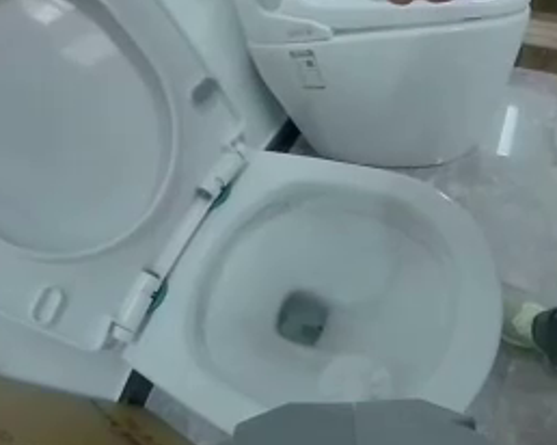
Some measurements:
Q: Distance of the bowl at pixel <406, 258> relative to the point at <52, 353>, in centimetres?
A: 71.3 centimeters.
Q: what depth is the bowl at pixel <406, 258> at
Give it in centimetres.
A: 40.7 centimeters.
Q: Pick the farther one: the point at <417, 247> or the point at <119, 411>.
A: The point at <119, 411>.
